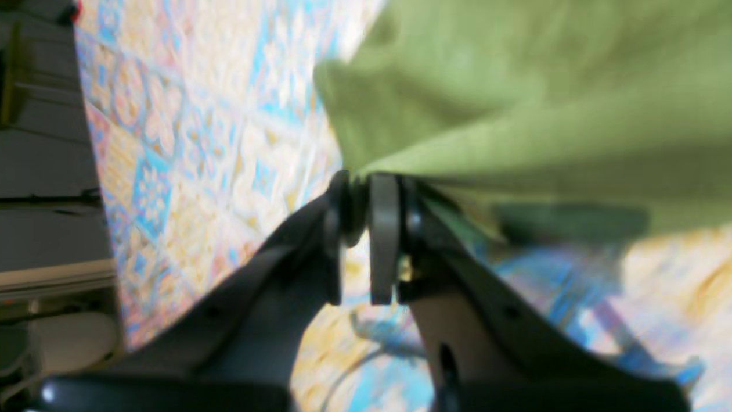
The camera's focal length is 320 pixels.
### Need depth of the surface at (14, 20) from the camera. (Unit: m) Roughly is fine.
1.70 m or so.

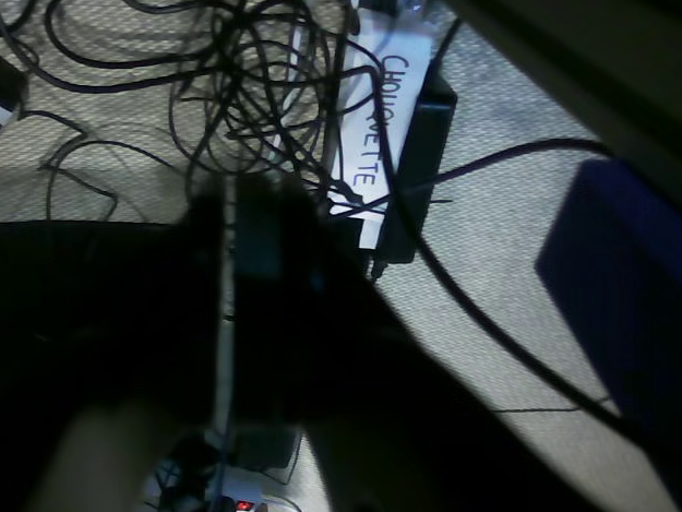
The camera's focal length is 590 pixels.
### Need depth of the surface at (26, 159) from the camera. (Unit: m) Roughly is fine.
0.50 m or so.

